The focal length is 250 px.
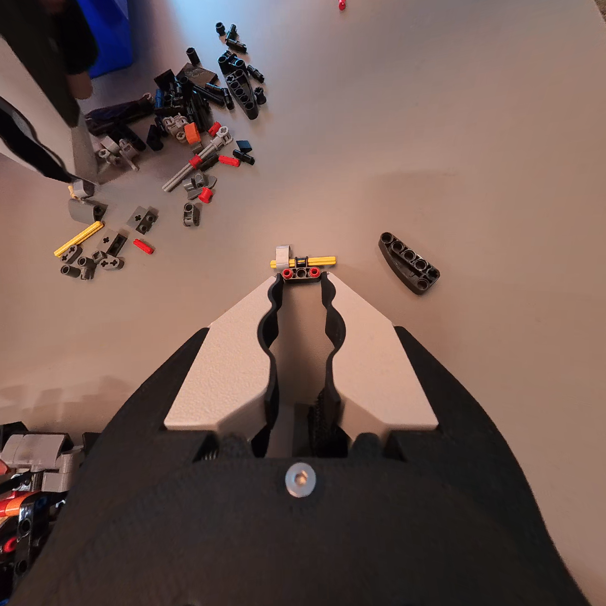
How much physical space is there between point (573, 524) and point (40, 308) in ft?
1.066

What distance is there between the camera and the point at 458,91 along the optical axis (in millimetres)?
168

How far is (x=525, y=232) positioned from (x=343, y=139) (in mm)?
125

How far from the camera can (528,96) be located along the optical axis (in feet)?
0.525

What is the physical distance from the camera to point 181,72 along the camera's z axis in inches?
8.03

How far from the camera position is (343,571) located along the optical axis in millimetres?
39

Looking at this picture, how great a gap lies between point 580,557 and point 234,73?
0.338m

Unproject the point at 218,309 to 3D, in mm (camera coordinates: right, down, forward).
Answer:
(-53, 4, 160)

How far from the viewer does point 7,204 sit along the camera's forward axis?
0.676 ft

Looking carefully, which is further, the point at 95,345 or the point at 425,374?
the point at 95,345

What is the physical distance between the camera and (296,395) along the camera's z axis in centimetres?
14.1

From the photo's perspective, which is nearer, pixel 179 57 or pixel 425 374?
pixel 425 374

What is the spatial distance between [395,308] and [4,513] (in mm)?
222

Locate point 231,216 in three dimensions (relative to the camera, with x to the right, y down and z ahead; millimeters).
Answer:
(-48, -59, 173)

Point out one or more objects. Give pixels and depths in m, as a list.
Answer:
- yellow axle (319, 261): 0.151 m
- light grey connector (282, 254): 0.155 m
- curved black beam (408, 262): 0.140 m
- partly built model (29, 465): 0.122 m

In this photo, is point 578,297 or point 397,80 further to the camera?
point 397,80

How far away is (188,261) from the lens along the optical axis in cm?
17.0

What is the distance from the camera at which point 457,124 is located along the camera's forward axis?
163 mm
